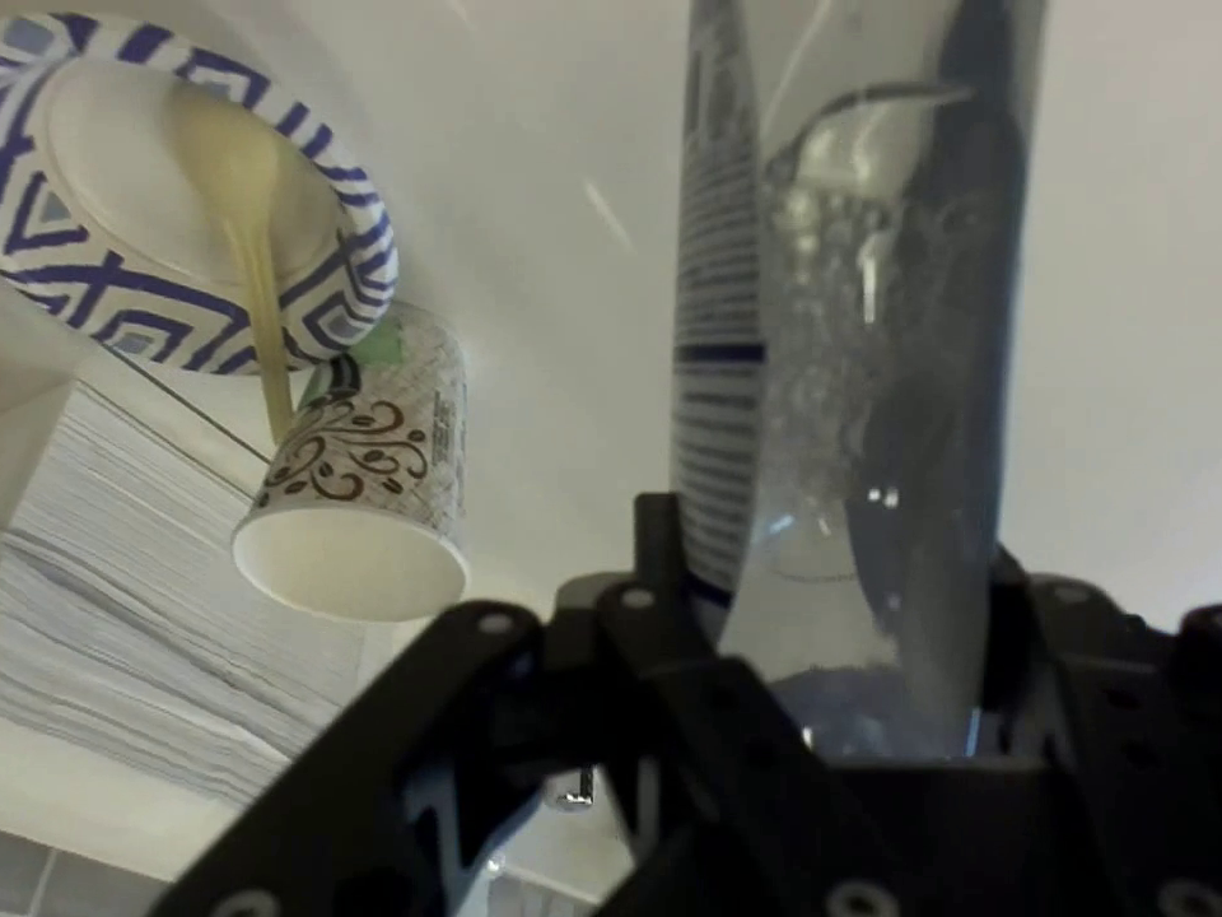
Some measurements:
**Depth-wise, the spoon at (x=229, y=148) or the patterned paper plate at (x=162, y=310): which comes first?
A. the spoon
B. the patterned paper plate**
A

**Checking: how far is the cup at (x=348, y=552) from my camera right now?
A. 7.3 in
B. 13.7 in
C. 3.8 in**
B

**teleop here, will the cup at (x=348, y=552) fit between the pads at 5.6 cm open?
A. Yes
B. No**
B

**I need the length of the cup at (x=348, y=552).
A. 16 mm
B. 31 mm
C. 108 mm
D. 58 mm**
C

